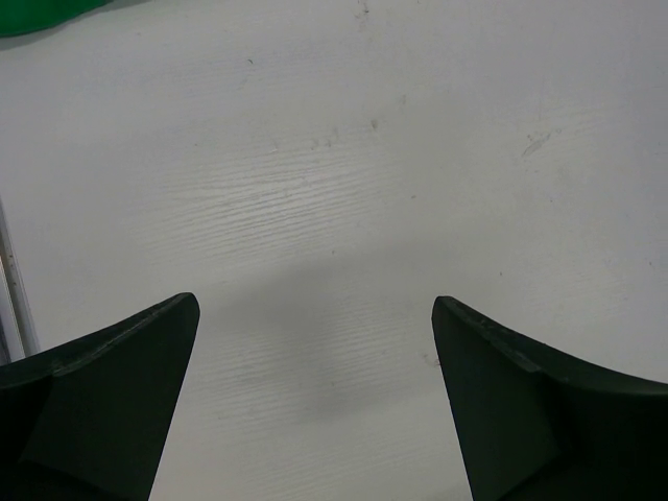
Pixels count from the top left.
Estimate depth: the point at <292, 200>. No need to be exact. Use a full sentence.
The estimated depth of the point at <292, 200> from the camera is 30 cm.
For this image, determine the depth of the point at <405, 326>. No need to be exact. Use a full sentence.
Measured from the camera, the point at <405, 326> is 31 cm away.
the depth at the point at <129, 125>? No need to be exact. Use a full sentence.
The camera is separated from the point at <129, 125> by 29 cm.
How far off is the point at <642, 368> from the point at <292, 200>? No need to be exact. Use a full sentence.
In the real scene, the point at <292, 200> and the point at <642, 368> are separated by 32 cm, point to point.
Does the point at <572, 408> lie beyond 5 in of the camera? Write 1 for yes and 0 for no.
0
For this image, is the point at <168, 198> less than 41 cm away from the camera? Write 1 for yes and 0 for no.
1
